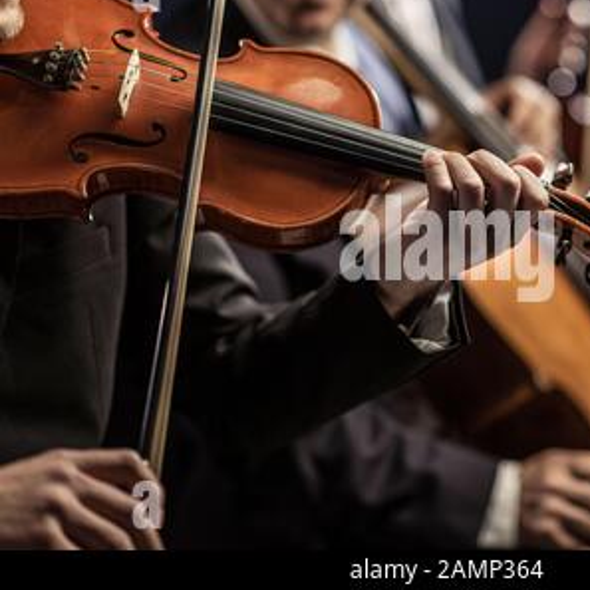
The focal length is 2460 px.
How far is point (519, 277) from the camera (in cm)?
220.8
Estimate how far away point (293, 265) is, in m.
2.099
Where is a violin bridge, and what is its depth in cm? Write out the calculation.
Location: (128, 84)
Opposite edges: (122, 118), (138, 50)
Size in pixels = √((138 - 122)² + (118 - 50)²) = 70 px
Physical size ≈ 4.6 cm
Distance = focal length × physical size / size in pixels = 2460 × 4.6 / 70 = 161.7 cm
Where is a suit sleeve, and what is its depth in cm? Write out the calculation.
Location: (287, 352)
Opposite edges: (183, 350), (461, 342)
Size in pixels = √((461 - 183)² + (350 - 342)²) = 278 px
Physical size ≈ 20.5 cm
Distance = focal length × physical size / size in pixels = 2460 × 20.5 / 278 = 181.4 cm
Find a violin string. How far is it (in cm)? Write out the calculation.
Location: (322, 126)
Opposite edges: (96, 62), (585, 217)
Size in pixels = √((585 - 96)² + (217 - 62)²) = 513 px
Physical size ≈ 34.5 cm
Distance = focal length × physical size / size in pixels = 2460 × 34.5 / 513 = 165.4 cm
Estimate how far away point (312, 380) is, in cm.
178.4
